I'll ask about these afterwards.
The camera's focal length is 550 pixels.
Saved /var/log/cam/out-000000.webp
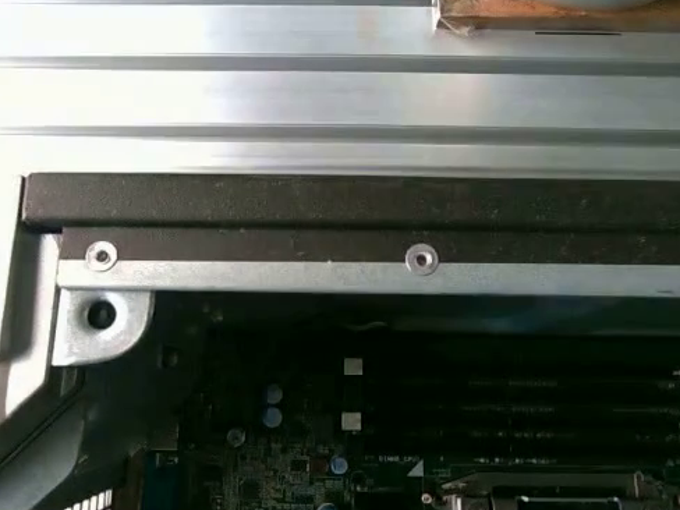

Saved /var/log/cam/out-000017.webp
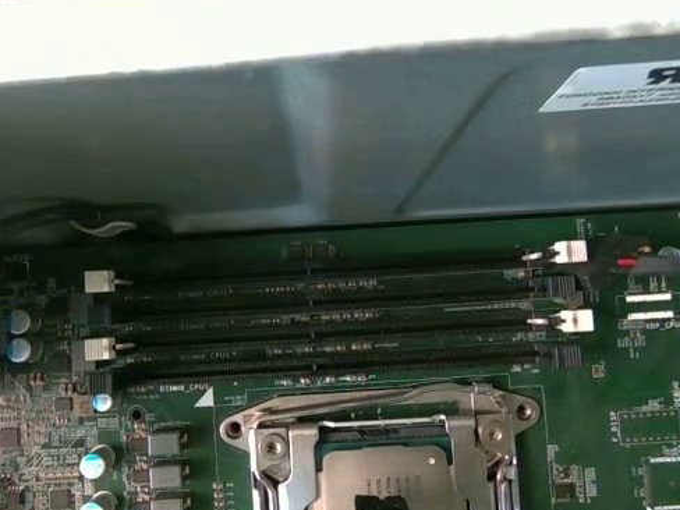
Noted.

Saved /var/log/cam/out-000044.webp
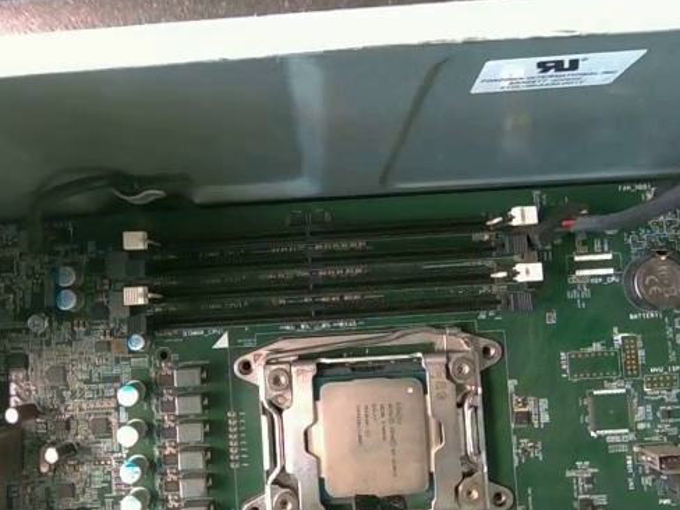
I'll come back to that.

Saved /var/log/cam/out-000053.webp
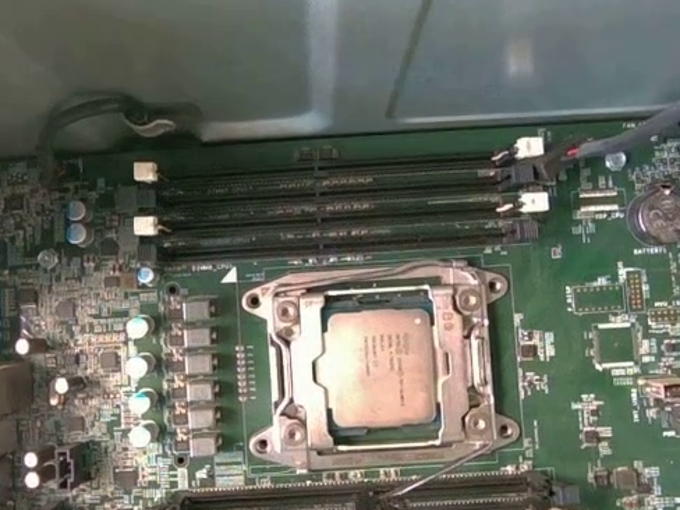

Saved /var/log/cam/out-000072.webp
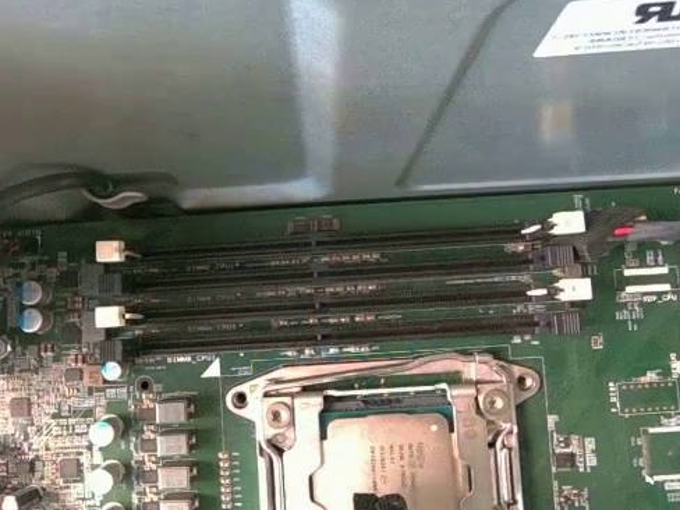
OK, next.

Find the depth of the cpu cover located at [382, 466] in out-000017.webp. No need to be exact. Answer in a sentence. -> The cpu cover located at [382, 466] in out-000017.webp is at a depth of 17 cm.
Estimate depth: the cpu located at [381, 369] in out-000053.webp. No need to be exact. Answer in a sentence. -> Measured from the camera, the cpu located at [381, 369] in out-000053.webp is 21 cm away.
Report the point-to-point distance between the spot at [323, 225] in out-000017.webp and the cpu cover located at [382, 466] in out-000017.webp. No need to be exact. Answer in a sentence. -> From the spot at [323, 225] in out-000017.webp to the cpu cover located at [382, 466] in out-000017.webp it is 8 cm.
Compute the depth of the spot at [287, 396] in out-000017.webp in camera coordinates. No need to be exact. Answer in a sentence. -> The spot at [287, 396] in out-000017.webp has a depth from the camera of 18 cm.
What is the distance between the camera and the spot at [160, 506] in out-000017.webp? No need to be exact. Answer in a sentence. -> Along the camera's viewing axis, the spot at [160, 506] in out-000017.webp is 17 cm out.
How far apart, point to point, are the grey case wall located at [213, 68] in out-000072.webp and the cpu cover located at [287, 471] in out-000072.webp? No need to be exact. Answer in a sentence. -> A straight line from the grey case wall located at [213, 68] in out-000072.webp to the cpu cover located at [287, 471] in out-000072.webp would be 13 cm long.
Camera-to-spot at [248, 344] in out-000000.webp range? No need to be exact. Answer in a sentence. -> The camera is separated from the spot at [248, 344] in out-000000.webp by 23 cm.
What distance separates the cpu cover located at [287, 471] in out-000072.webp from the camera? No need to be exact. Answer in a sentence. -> Relative to the camera, the cpu cover located at [287, 471] in out-000072.webp sits at a depth of 17 cm.
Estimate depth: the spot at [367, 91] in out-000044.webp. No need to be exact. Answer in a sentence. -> The distance between the lens and the spot at [367, 91] in out-000044.webp is 12 cm.
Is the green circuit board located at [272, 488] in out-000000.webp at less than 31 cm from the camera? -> yes
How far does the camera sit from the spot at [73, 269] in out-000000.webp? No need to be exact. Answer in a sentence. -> The camera depth at the spot at [73, 269] in out-000000.webp is 9 cm.
